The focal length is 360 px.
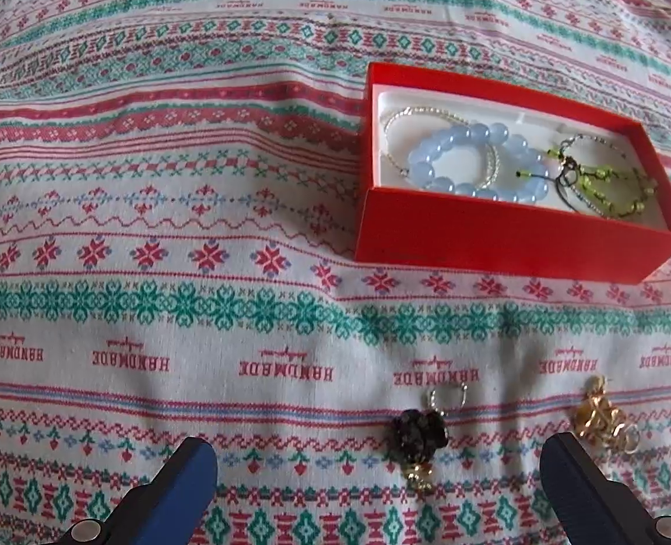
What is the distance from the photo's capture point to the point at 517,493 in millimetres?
163

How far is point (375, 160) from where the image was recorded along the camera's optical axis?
178 millimetres

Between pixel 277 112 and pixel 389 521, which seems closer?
pixel 389 521

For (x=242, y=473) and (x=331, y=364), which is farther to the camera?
(x=331, y=364)

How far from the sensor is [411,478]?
0.547ft

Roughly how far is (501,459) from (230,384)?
12.6 centimetres

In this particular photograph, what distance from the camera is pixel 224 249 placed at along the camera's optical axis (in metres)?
0.194

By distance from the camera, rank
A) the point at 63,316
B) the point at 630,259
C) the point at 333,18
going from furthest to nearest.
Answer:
the point at 333,18, the point at 630,259, the point at 63,316

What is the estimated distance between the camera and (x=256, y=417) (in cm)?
17.1

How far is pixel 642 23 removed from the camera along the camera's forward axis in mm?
364

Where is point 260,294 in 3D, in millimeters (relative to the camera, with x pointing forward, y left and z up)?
(187, 33, -9)

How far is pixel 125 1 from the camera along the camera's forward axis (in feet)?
1.055

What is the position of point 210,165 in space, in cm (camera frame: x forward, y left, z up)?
(21.8, 6.7, 5.7)

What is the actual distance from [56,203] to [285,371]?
15.6 cm

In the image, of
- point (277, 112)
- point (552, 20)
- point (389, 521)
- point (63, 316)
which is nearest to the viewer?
point (389, 521)

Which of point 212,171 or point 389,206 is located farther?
point 212,171

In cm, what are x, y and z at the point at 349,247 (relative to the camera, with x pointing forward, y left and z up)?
(22.4, -0.7, 1.3)

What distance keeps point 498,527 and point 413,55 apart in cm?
30.4

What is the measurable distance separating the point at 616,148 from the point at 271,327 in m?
0.231

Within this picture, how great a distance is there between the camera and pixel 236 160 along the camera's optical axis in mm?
220

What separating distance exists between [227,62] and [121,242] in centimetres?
15.1

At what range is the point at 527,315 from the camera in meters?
0.196

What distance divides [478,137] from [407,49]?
121 millimetres
